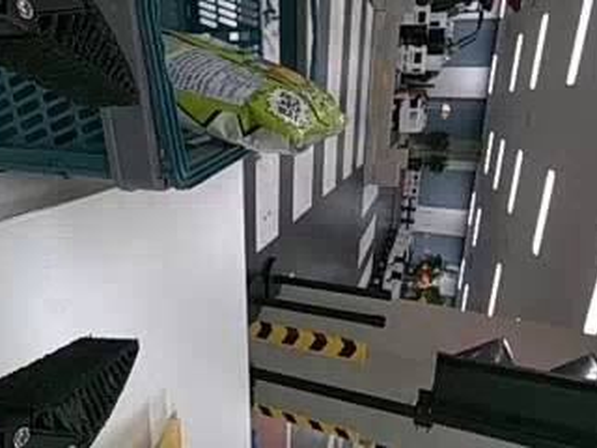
- the green snack bag located at (x=243, y=99) depth from viewpoint (mm): 283
- range pixel (x=254, y=92) to the green snack bag located at (x=243, y=99) (mm): 12
- pixel (x=129, y=232) depth value (mm): 440
- camera distance pixel (x=541, y=346) minus pixel (x=58, y=137) (mm): 2393
